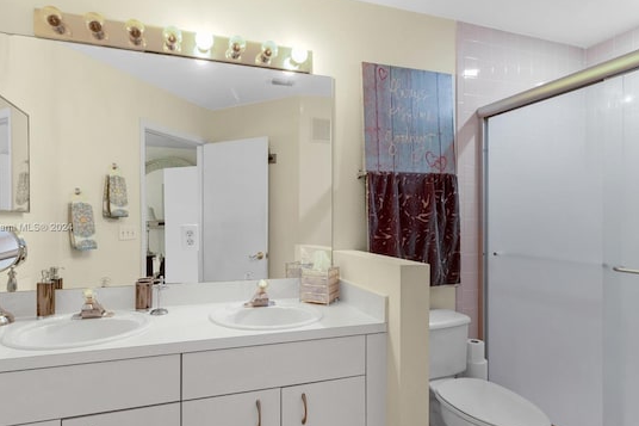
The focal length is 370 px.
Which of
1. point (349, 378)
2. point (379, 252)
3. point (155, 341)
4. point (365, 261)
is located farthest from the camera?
point (379, 252)

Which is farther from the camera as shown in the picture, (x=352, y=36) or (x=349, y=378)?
(x=352, y=36)

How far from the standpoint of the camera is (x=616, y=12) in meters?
2.28

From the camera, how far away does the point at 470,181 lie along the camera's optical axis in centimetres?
239

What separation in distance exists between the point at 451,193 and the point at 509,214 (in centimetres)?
44

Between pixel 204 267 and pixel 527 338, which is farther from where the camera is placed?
pixel 527 338

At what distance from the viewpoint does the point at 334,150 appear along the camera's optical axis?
80.8 inches

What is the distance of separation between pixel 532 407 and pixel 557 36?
2.27 m

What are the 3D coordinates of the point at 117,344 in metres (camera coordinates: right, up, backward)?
(-0.66, -0.43, -1.17)

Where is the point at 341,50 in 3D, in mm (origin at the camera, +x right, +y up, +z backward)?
(118, 888, -2088)

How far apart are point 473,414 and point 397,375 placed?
0.45 metres

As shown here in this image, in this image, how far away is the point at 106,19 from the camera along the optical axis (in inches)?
65.1

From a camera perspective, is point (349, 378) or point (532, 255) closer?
point (349, 378)

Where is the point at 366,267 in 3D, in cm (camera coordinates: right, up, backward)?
(21, -25, -170)

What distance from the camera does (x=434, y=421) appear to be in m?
1.98

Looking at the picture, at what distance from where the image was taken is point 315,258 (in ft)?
6.28

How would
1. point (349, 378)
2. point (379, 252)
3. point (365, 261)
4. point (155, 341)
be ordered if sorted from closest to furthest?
point (155, 341) < point (349, 378) < point (365, 261) < point (379, 252)

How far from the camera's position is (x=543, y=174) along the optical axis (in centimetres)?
228

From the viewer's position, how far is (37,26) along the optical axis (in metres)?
1.55

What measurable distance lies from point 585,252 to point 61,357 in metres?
2.48

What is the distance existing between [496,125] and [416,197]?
73 centimetres

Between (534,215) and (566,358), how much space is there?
835 mm

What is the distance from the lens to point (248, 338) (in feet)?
4.25
